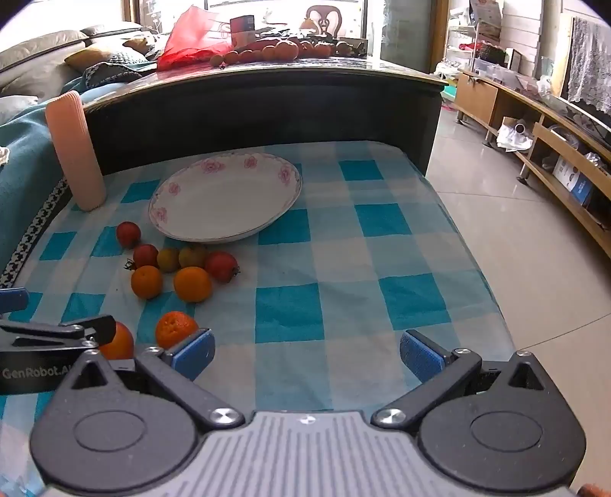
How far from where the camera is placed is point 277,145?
43.4 centimetres

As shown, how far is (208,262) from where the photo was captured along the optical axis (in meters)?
0.254

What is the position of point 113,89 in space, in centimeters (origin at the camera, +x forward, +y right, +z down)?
(48.5, -48.6, -44.2)

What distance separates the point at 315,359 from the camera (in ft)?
0.686

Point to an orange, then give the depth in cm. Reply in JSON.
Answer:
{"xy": [176, 328], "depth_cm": 19.4}

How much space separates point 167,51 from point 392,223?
0.836m

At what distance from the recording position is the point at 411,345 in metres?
0.115

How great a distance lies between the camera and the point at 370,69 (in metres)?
0.342

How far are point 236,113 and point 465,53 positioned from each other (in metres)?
2.081

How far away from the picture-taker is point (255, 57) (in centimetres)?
45.2

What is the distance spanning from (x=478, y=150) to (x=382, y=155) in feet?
4.185

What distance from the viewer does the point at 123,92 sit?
1.121 feet

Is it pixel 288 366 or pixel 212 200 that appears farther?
pixel 212 200

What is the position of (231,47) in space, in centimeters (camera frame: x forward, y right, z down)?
(60.5, -21.1, -61.4)

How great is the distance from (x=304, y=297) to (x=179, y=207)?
0.203 metres

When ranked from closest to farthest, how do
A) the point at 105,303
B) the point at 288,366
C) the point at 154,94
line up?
the point at 288,366, the point at 105,303, the point at 154,94

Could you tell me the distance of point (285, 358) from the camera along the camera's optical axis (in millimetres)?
211

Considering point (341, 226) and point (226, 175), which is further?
point (226, 175)
